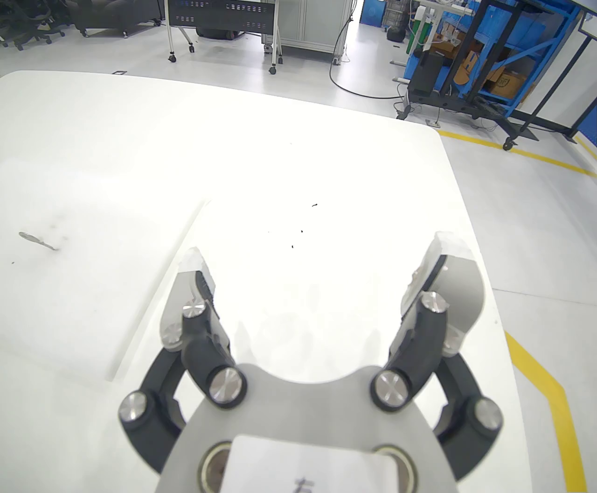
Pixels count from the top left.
- the surface at (412, 131) depth (from camera): 40.9 cm.
- estimated depth of the surface at (224, 32): 277.2 cm.
- the surface at (448, 35)–the surface at (260, 154) distance: 280.6 cm.
- Euclidean distance the surface at (61, 319) to the surface at (131, 304): 6.1 cm.
- viewer distance to the surface at (260, 154): 33.1 cm.
- measured depth of the surface at (206, 183): 28.7 cm.
- point-to-point distance the surface at (412, 131)–the surface at (206, 183): 37.5 cm.
- distance camera to the surface at (61, 319): 17.9 cm.
